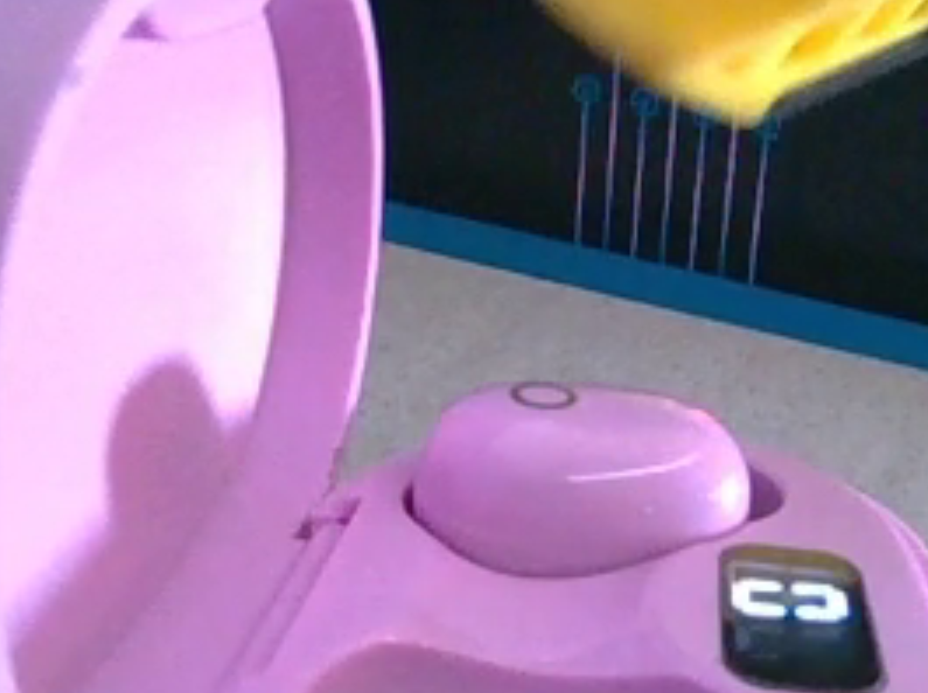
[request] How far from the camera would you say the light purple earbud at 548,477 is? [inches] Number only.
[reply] 3.1
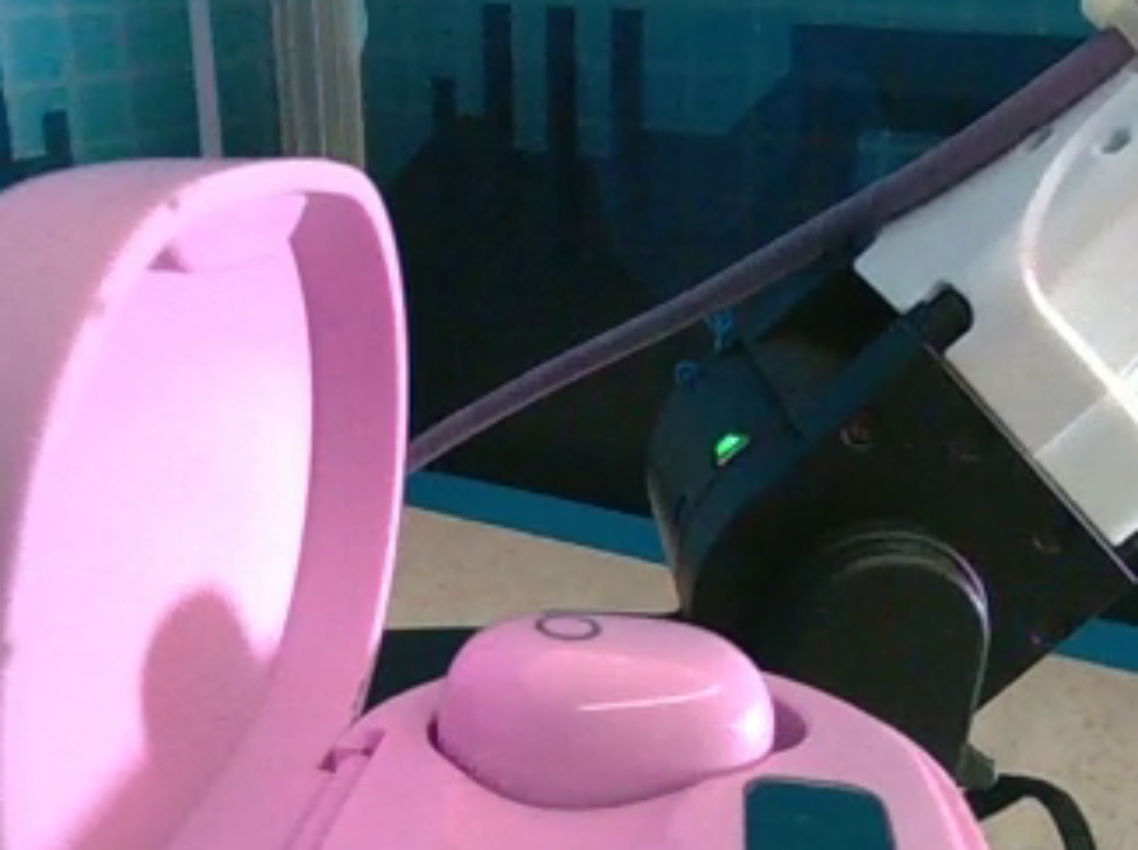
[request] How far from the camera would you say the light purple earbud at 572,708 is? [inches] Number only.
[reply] 3.5
